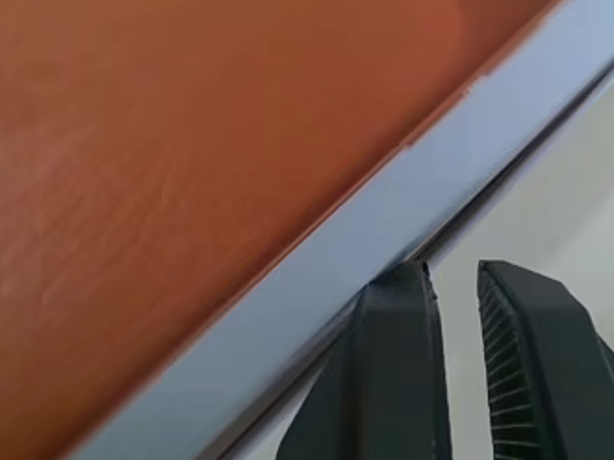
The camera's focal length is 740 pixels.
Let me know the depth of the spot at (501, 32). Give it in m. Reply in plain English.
The spot at (501, 32) sits 0.098 m from the camera.
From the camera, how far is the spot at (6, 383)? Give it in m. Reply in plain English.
The spot at (6, 383) sits 0.090 m from the camera.
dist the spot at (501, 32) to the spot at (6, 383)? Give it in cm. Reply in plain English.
The vector from the spot at (501, 32) to the spot at (6, 383) has a length of 7.7 cm.
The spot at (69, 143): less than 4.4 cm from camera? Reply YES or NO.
NO.
